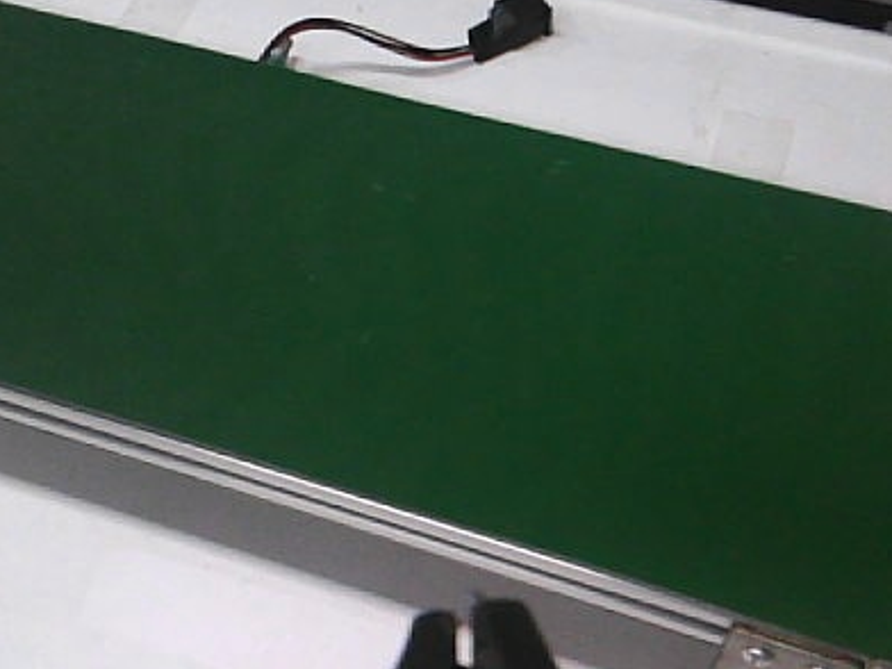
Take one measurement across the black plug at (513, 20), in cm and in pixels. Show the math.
Real size: about 4.0 cm
Edges: (470, 40), (549, 4)
Size in pixels = sqrt((549 - 470)^2 + (40 - 4)^2) = 87 px
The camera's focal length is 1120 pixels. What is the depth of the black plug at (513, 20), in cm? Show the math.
Depth = focal length * real size / size in pixels = 1120 * 4.0 / 87 = 51.5 cm
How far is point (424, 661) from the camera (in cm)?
9.9
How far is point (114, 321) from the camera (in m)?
0.343
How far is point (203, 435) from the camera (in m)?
0.320
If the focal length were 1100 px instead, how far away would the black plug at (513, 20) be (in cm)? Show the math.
Depth = focal length * real size / size in pixels = 1100 * 4.0 / 87 = 50.6 cm
